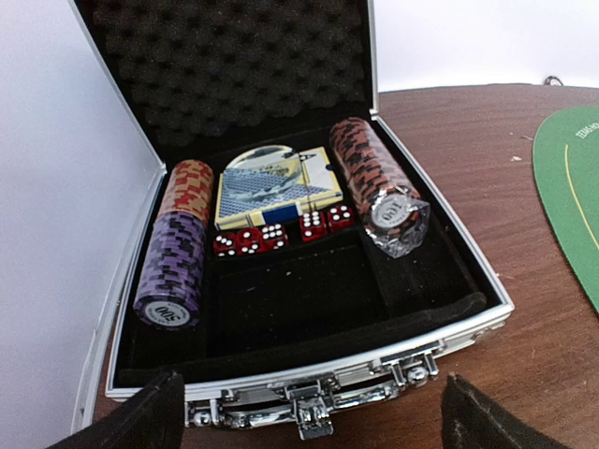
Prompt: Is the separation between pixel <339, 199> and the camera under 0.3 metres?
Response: Yes.

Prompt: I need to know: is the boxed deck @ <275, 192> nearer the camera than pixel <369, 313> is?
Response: No.

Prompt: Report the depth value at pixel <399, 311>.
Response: The z-distance from the camera to pixel <399, 311> is 15.0 centimetres.

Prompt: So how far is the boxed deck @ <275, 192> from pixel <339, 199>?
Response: The vector from the boxed deck @ <275, 192> to pixel <339, 199> has a length of 4.6 centimetres.

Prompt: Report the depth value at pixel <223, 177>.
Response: Looking through the camera, pixel <223, 177> is about 24.1 centimetres away.

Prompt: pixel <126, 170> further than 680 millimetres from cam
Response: No.

